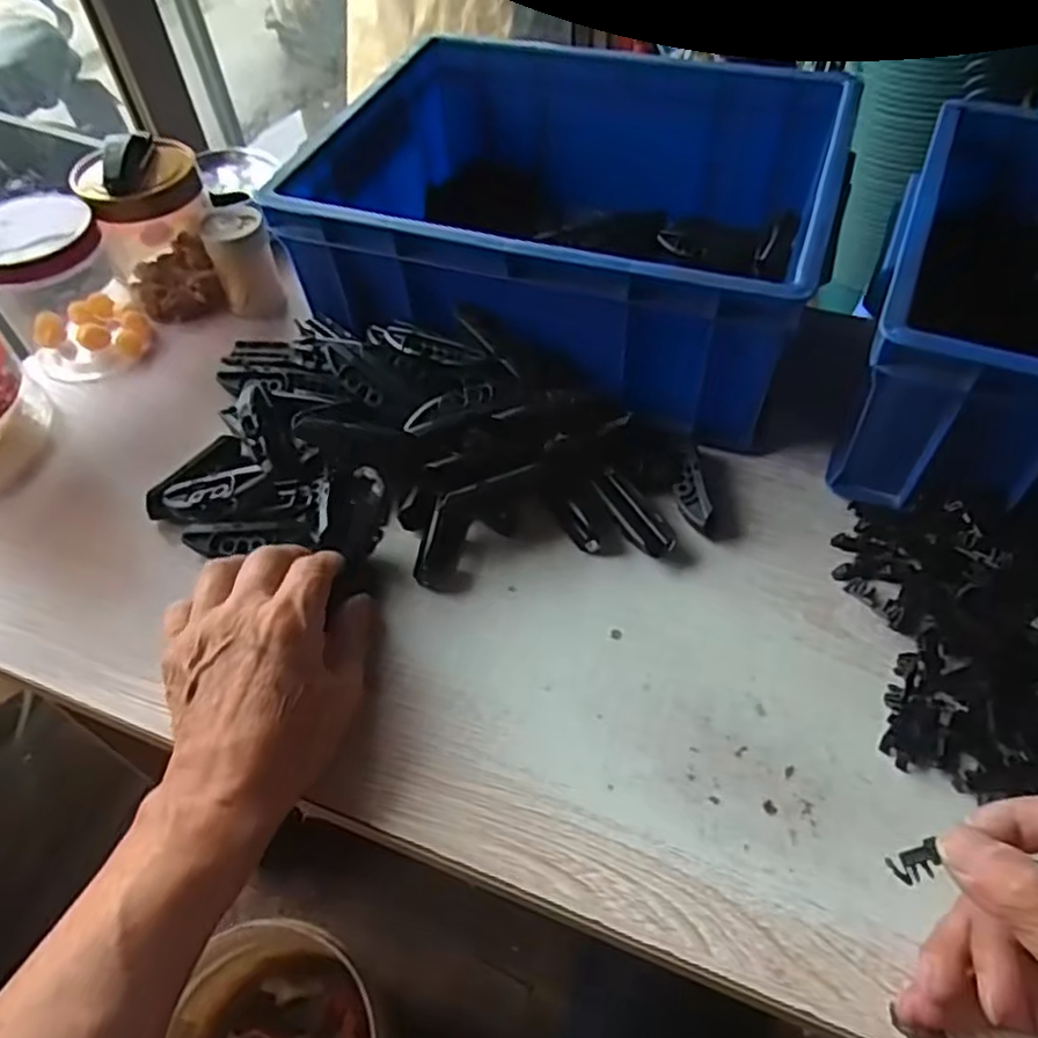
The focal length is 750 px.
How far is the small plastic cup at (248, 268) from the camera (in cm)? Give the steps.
Opposite edges: (224, 207), (262, 320)
Physical size ≈ 9.3 cm
Apparent size = sqrt((262 - 224)^2 + (320 - 207)^2) = 119 px
Distance = focal length * physical size / apparent size = 750 * 9.3 / 119 = 58.6 cm
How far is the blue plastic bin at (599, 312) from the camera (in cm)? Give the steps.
Opposite edges: (287, 163), (798, 327)
Physical size ≈ 38.6 cm
Apparent size = sqrt((798 - 287)^2 + (327 - 163)^2) = 537 px
Distance = focal length * physical size / apparent size = 750 * 38.6 / 537 = 53.9 cm
